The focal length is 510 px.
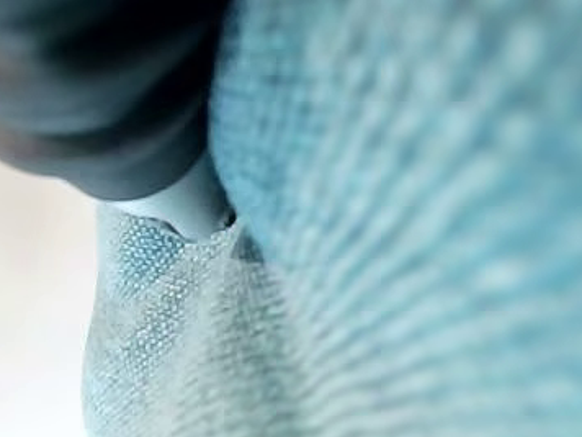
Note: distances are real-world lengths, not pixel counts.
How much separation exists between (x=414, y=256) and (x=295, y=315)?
0.081 ft

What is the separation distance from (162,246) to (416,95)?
0.239 ft

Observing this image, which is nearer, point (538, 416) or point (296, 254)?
point (538, 416)

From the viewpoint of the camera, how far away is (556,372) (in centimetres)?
4.4

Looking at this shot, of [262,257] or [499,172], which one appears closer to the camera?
[499,172]

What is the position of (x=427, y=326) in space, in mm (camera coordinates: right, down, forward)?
(13, 11, 52)

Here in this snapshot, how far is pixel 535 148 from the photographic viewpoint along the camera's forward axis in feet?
0.141

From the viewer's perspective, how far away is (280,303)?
0.075 meters

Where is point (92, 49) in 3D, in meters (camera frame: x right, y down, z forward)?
(-0.024, -0.020, 0.060)

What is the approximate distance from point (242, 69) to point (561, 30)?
0.128 ft

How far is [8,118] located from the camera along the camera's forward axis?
2.78 inches

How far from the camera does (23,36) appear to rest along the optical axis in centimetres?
5.6

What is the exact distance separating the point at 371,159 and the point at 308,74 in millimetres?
13

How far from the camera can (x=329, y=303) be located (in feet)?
0.212

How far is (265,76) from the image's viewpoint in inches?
2.53

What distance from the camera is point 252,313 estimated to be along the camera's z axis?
0.259ft

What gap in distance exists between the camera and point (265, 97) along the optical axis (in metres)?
0.066

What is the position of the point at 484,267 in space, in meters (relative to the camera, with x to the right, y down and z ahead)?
(0.017, 0.004, 0.047)

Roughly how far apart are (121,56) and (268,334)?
4.3 centimetres
